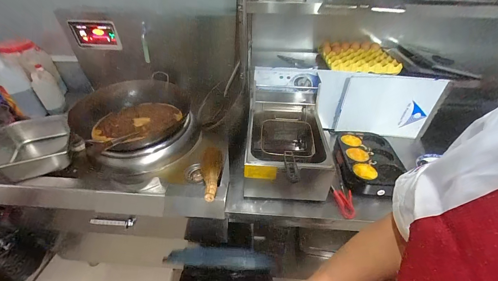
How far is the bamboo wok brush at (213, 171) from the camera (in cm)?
90.4
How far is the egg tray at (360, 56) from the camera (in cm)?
113.8
